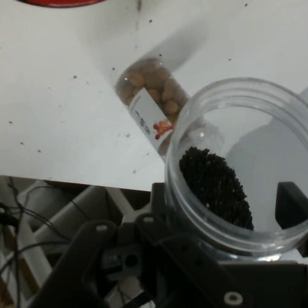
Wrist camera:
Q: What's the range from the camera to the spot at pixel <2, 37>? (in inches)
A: 11.7 in
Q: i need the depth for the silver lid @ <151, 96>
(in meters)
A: 0.399 m
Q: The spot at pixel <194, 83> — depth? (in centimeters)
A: 52.7 cm
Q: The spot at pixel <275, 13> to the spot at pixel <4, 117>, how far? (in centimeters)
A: 35.7 cm
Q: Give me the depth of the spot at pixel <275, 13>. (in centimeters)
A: 50.2 cm
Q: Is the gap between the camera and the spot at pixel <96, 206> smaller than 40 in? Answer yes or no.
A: No
